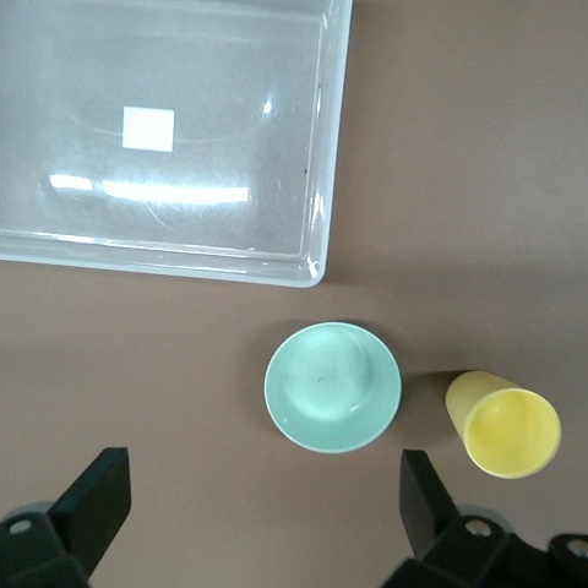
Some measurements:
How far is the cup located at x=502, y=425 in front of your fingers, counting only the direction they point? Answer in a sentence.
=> The axial distance from the jaws to the cup located at x=502, y=425 is 256 millimeters.
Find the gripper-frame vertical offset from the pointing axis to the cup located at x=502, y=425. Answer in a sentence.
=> In the gripper's own frame, the vertical correction needed to align with the cup located at x=502, y=425 is 74 millimeters down.
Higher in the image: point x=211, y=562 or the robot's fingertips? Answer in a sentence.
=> In the image, the robot's fingertips appear higher than point x=211, y=562.
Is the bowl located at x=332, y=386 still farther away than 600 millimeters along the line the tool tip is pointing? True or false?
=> false
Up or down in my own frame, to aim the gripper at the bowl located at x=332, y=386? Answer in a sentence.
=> In the gripper's own frame, pointing straight at the bowl located at x=332, y=386 requires the gripper to move down.
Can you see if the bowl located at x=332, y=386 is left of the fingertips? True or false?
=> false
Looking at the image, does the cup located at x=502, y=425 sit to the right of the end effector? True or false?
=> true
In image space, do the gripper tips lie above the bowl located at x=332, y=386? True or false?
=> False.
